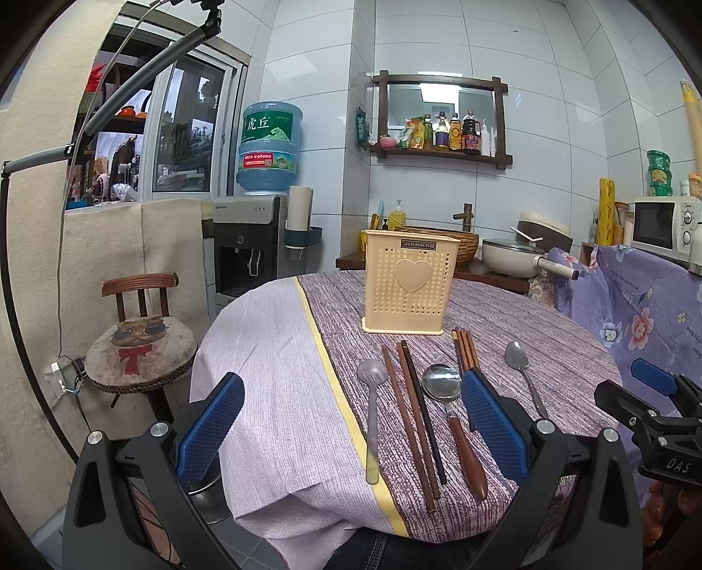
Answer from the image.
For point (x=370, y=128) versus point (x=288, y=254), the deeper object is point (x=370, y=128).
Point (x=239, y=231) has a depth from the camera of 37.5 inches.
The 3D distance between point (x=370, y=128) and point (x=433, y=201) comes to 21.5 inches.
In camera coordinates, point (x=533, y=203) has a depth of 45.5 inches.
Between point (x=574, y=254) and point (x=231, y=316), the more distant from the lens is point (x=574, y=254).
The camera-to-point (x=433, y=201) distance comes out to 52.6 inches.
